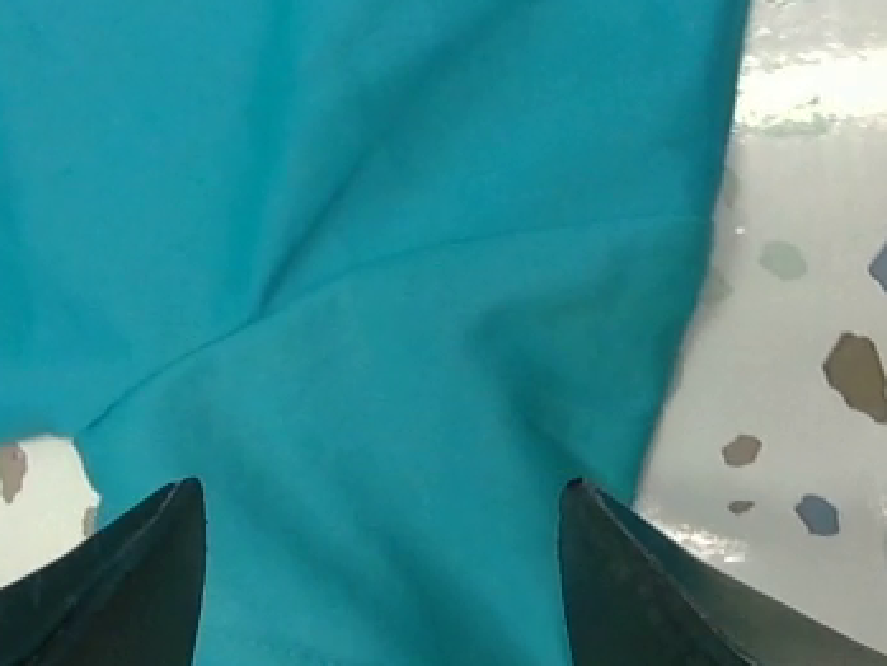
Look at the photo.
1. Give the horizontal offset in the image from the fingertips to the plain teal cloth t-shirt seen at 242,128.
It's 35 mm to the left.
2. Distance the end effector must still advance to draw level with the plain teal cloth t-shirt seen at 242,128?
Still 128 mm.
